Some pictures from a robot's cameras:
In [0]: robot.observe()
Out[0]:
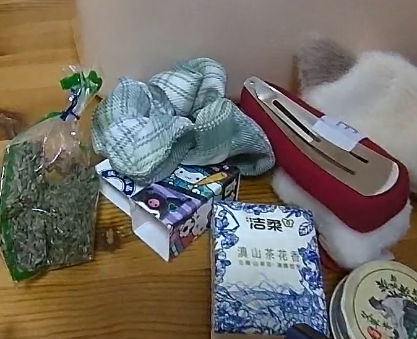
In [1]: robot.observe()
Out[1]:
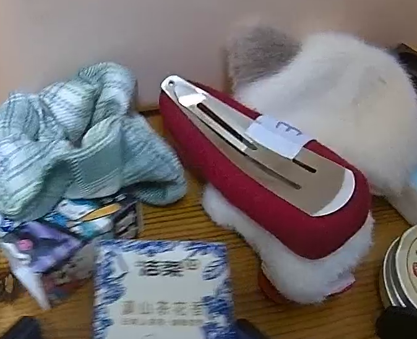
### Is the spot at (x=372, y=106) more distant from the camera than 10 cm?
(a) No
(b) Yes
(b)

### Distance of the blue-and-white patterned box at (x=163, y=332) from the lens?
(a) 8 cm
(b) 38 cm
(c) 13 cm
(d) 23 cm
(c)

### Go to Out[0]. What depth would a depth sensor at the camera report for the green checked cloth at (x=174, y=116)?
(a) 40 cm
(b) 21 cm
(b)

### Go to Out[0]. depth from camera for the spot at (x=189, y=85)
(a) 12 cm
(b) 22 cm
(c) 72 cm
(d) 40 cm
(b)

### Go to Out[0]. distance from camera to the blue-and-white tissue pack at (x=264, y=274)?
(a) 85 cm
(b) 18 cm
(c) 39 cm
(b)

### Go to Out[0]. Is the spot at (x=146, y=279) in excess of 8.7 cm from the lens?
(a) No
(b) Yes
(b)

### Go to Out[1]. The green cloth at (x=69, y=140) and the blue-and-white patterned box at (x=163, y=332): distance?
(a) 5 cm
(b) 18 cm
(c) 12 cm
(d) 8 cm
(d)

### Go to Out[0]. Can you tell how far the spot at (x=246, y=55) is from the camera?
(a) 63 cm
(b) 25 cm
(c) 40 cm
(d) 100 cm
(b)

